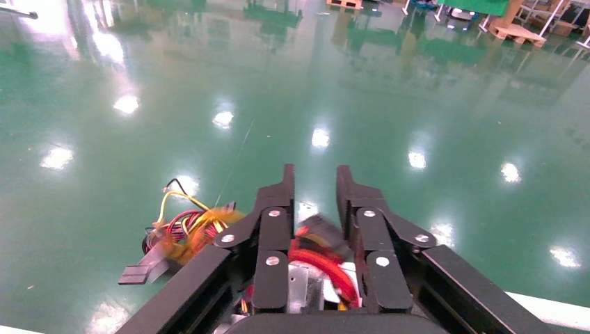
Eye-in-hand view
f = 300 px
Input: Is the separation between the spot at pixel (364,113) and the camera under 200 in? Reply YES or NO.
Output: YES
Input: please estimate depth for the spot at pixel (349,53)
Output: 350.6 cm from the camera.
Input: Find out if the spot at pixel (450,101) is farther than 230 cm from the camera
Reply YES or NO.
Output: YES
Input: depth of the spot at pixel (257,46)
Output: Roughly 331.9 cm.
